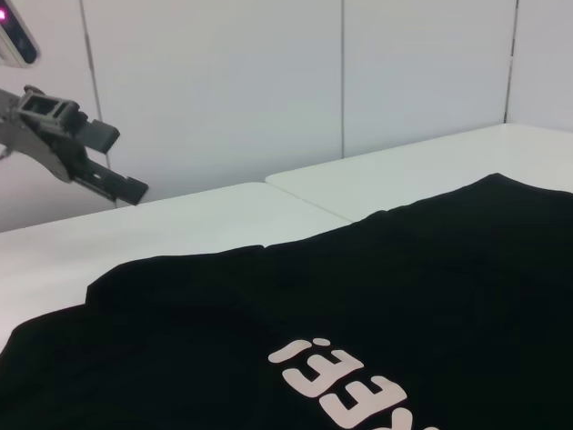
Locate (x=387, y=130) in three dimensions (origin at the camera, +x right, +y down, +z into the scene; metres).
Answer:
(0.183, -0.154, 1.001)

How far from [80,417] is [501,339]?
306mm

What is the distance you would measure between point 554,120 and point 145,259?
0.846 metres

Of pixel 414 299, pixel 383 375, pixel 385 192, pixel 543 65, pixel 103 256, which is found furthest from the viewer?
pixel 543 65

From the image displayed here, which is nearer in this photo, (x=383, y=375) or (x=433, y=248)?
(x=383, y=375)

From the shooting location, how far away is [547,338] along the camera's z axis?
0.424 meters

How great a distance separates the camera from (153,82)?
2.560ft

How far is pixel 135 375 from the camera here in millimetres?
396

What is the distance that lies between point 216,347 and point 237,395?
0.059 m

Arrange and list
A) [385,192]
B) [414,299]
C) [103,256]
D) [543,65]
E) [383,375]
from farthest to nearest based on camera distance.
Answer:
[543,65] > [385,192] > [103,256] > [414,299] > [383,375]

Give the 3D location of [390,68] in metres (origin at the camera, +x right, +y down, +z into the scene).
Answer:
(0.181, -0.255, 0.961)

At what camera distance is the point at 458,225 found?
2.096ft

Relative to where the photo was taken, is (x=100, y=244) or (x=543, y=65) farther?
(x=543, y=65)

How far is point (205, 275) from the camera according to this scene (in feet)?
1.779

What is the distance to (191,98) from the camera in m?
0.812

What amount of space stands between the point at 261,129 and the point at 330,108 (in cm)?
13.2

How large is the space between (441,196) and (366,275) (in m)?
0.260

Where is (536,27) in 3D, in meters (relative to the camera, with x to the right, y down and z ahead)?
(0.466, -0.350, 1.033)

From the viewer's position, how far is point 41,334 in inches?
17.73

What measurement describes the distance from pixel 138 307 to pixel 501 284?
0.326m

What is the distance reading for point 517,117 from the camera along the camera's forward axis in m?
1.113

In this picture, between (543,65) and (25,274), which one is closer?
(25,274)

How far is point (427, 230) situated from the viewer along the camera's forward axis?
63.1 cm
